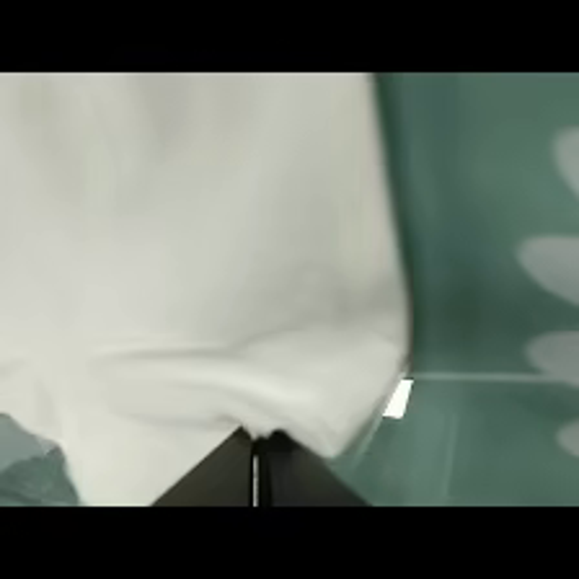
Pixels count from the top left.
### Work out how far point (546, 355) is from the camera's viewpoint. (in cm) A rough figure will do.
Roughly 13 cm

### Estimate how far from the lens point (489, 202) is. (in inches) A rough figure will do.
Roughly 5 in

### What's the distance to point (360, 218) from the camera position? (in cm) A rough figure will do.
Roughly 14 cm

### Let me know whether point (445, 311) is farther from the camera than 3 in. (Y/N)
Y

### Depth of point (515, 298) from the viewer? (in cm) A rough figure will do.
Roughly 12 cm

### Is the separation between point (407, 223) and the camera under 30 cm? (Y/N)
Y

